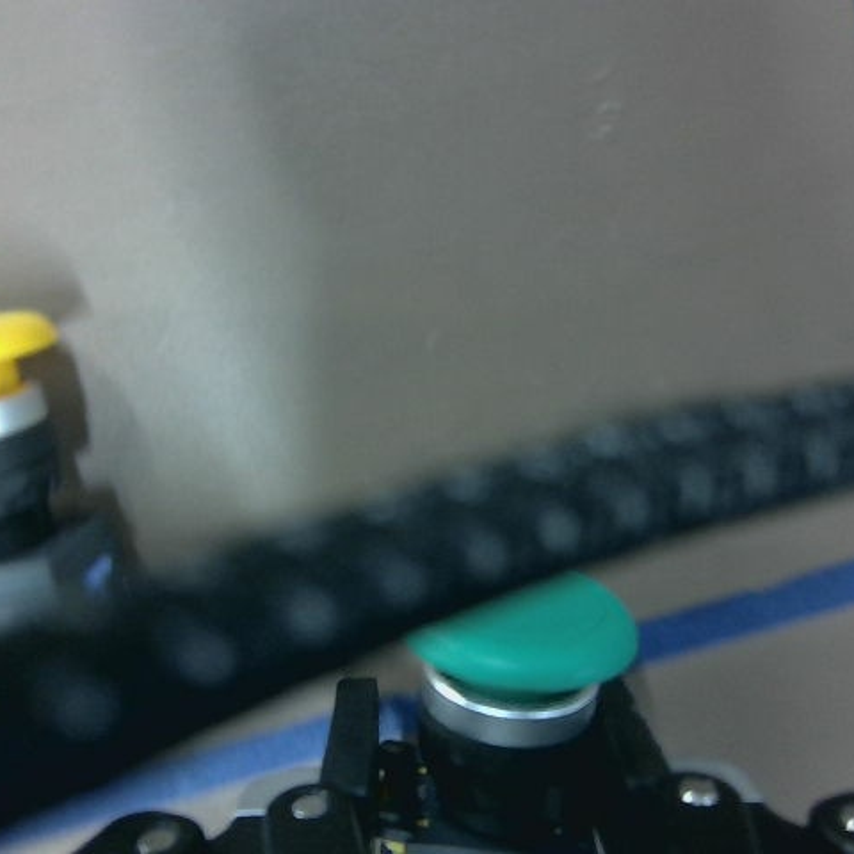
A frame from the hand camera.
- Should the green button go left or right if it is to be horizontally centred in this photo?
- left
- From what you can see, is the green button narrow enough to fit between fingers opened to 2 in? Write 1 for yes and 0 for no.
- 1
